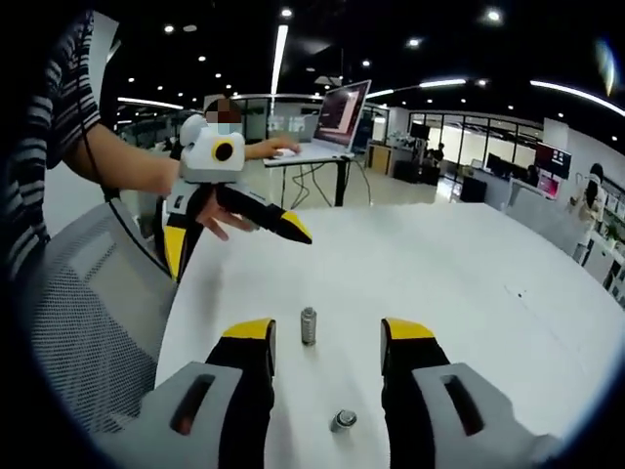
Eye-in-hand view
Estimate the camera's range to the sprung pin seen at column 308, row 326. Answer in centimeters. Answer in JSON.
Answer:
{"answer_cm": 20.1}
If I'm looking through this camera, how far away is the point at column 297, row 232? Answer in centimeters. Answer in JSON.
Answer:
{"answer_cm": 24.8}
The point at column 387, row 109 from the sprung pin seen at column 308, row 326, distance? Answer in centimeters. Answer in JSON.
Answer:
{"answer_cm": 638.8}
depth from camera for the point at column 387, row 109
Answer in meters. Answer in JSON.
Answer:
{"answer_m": 5.066}
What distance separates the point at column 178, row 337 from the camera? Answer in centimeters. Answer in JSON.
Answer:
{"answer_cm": 18.9}
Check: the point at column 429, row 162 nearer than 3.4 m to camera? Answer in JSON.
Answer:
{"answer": false}
